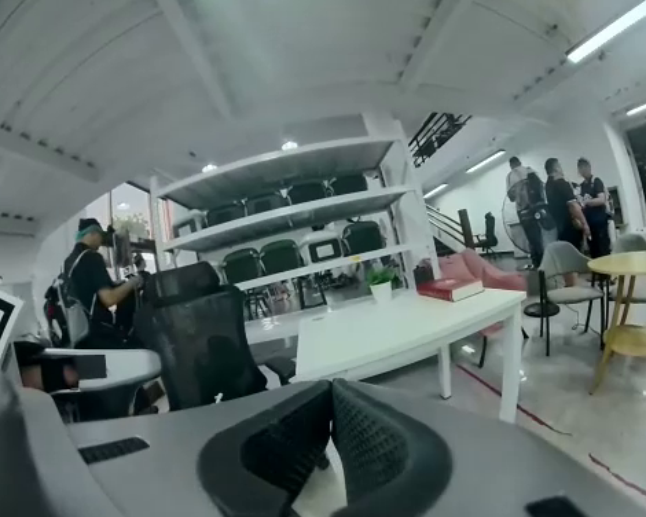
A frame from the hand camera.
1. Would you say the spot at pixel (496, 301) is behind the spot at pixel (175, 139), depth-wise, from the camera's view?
No.
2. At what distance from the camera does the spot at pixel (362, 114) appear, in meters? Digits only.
2.19
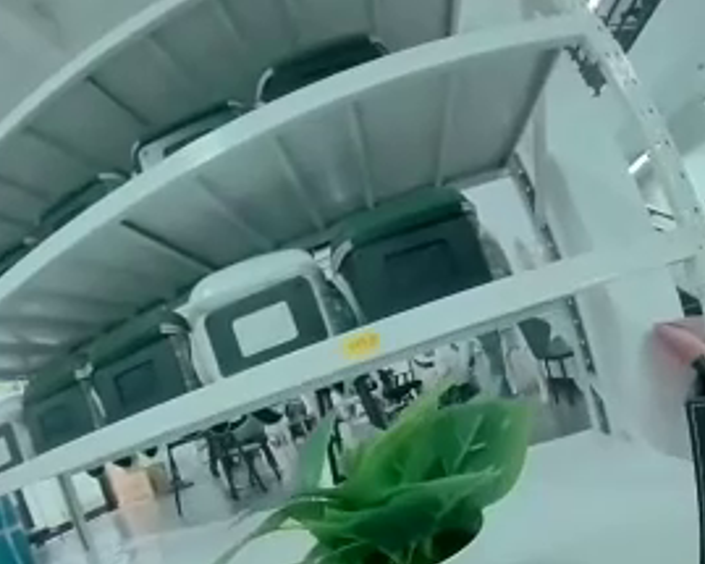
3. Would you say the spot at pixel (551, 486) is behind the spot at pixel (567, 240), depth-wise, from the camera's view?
No.
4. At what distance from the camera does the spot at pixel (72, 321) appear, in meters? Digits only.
1.09
